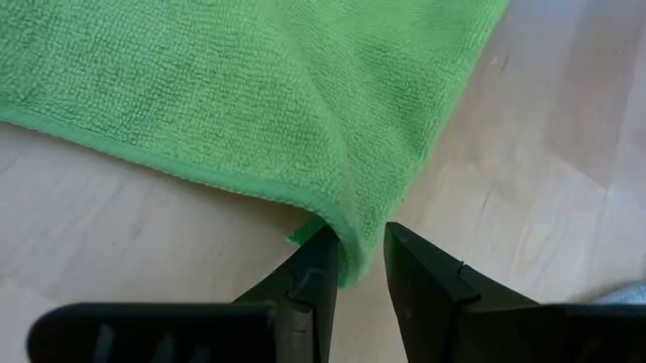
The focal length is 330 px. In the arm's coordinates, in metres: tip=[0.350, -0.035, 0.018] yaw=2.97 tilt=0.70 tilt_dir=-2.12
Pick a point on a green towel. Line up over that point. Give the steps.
Green towel: pixel (279, 99)
Going straight down, the gripper lands at: (356, 241)
Gap right in the image ~ -0.029 m
Gap up in the image ~ 0.048 m
Image right, in the arm's axes = (cos(yaw), sin(yaw)) = (cos(2.97), sin(2.97)) = (-0.985, 0.171)
Image up, in the arm's axes = (-sin(yaw), cos(yaw)) = (-0.171, -0.985)
Move = gap right * image right + gap up * image up = -0.029 * (-0.985, 0.171) + 0.048 * (-0.171, -0.985) = (0.020, -0.052) m
Target = tip + move = (0.350, -0.035) + (0.020, -0.052) = (0.370, -0.087) m
Length of the move = sqrt(0.020**2 + (-0.052)**2) = 0.056 m
Lined up before the move (within 0.02 m)? 0.056 >= 0.02, so no
